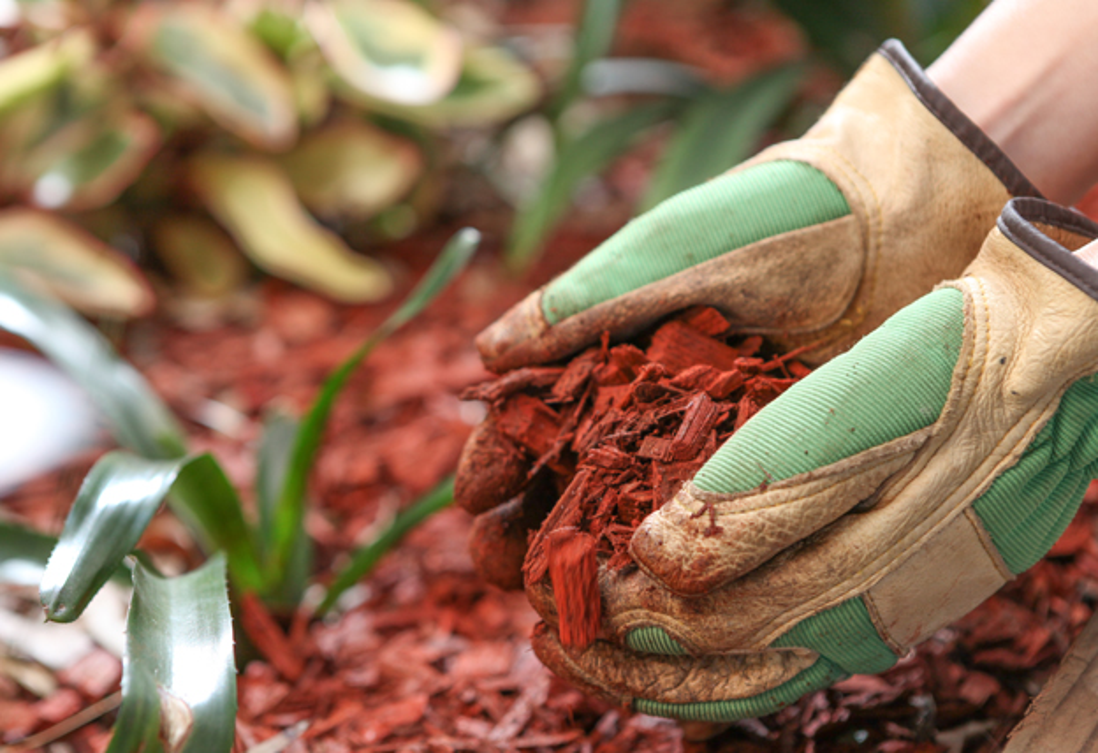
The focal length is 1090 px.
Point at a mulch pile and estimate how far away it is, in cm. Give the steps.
Pixel: (618, 442)
Edges: (523, 565), (759, 336)
Apparent size = sqrt((759 - 523)^2 + (565 - 336)^2) = 329 px
Actual size: about 11.7 cm
Distance from the camera = focal length * actual size / apparent size = 1090 * 11.7 / 329 = 38.8 cm
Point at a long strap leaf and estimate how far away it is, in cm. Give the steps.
Pixel: (340, 379)
Edges: (270, 572), (467, 227)
Apparent size = sqrt((467 - 270)^2 + (572 - 227)^2) = 397 px
Actual size: about 17.9 cm
Distance from the camera = focal length * actual size / apparent size = 1090 * 17.9 / 397 = 49.1 cm
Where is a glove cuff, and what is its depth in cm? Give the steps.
Pixel: (958, 120)
Edges: (882, 44), (1030, 196)
Apparent size = sqrt((1030 - 882)^2 + (196 - 44)^2) = 212 px
Actual size: about 8.0 cm
Distance from the camera = focal length * actual size / apparent size = 1090 * 8.0 / 212 = 41.1 cm
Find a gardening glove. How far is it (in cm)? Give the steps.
Pixel: (773, 252)
Edges: (461, 463), (979, 131)
Apparent size = sqrt((979 - 461)^2 + (463 - 131)^2) = 615 px
Actual size: about 23.5 cm
Distance from the camera = focal length * actual size / apparent size = 1090 * 23.5 / 615 = 41.7 cm
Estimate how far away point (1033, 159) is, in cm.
43.1
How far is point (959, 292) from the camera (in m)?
0.36
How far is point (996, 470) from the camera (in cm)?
35.0
